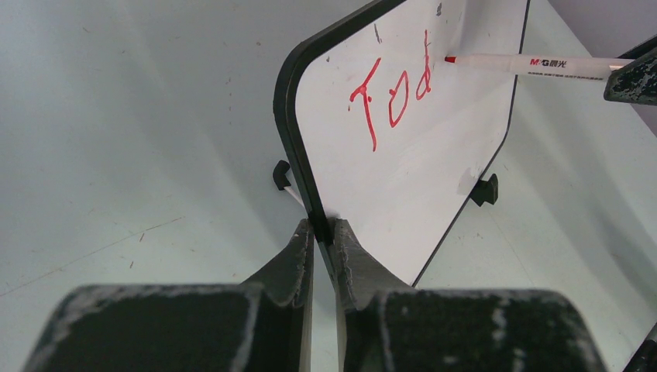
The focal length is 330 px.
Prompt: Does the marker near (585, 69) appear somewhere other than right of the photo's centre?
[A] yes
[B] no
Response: B

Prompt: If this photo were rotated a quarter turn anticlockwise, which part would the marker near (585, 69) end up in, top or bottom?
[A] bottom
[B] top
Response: B

